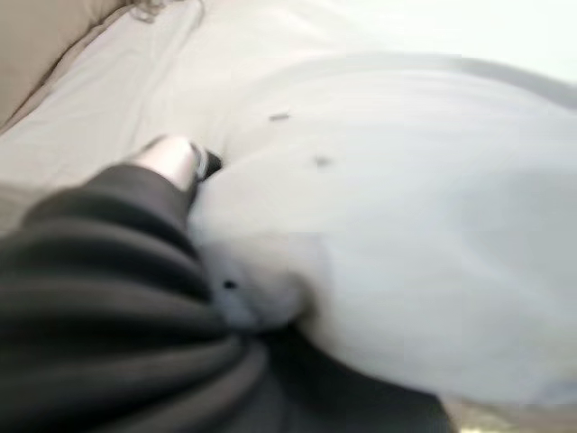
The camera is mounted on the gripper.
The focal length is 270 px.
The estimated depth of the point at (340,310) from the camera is 0.07 m.
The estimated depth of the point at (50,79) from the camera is 0.51 m.
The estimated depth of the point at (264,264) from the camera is 0.07 m.
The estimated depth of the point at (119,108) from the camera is 0.44 m.
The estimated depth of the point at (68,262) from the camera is 0.04 m.
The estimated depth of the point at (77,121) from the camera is 0.44 m.
